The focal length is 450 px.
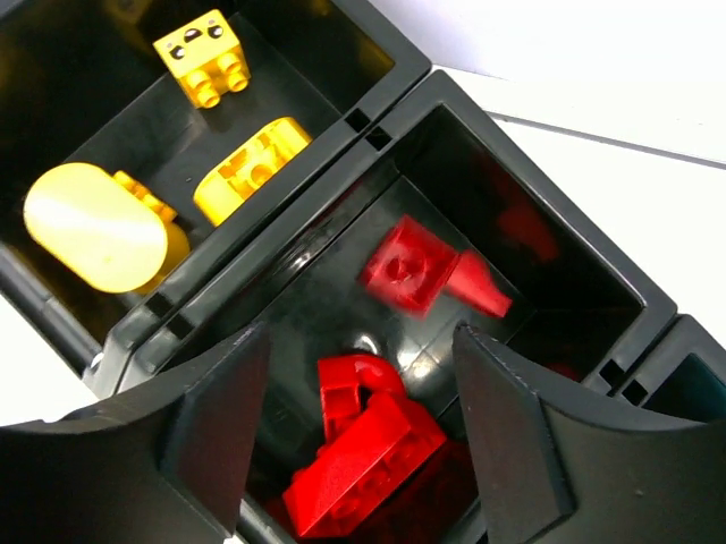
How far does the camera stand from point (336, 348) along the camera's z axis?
0.22 metres

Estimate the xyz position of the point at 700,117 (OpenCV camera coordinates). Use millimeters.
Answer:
(195, -87, 252)

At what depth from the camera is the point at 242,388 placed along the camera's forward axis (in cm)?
12.1

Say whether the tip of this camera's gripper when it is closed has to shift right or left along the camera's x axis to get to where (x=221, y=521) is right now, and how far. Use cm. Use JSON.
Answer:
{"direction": "left", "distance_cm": 3.2}

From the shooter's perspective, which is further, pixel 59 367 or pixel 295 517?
pixel 59 367

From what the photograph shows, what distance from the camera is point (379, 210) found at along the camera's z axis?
0.743ft

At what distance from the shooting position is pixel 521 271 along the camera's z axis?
0.21 m

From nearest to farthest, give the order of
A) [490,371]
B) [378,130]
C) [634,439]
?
1. [634,439]
2. [490,371]
3. [378,130]

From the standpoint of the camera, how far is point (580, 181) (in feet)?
0.80

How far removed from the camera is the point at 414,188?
22.8 centimetres

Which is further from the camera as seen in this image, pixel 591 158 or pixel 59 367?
pixel 591 158

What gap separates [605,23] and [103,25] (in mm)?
248

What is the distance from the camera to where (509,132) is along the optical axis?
0.25 meters

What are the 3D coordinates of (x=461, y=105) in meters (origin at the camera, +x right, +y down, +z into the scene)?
(0.035, -0.057, 0.154)

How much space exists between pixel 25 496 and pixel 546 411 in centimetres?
7.4

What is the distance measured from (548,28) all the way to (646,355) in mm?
182

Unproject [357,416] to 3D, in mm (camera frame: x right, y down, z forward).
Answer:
(0, 61, 185)

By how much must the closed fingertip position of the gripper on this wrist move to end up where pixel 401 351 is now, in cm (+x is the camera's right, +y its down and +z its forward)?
(2.1, 1.9, 7.2)

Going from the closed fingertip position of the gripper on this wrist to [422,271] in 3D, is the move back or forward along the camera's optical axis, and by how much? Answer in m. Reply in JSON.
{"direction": "forward", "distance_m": 0.050}

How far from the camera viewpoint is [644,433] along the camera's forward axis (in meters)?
0.05

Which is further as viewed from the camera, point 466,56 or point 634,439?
point 466,56

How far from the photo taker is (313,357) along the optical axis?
0.22 meters

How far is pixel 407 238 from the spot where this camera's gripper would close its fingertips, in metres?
0.07

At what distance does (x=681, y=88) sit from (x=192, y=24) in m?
0.26

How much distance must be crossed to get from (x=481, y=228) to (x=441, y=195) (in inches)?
0.96

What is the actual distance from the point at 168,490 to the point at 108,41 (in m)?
0.18

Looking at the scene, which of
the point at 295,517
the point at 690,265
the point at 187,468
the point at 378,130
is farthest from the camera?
the point at 690,265
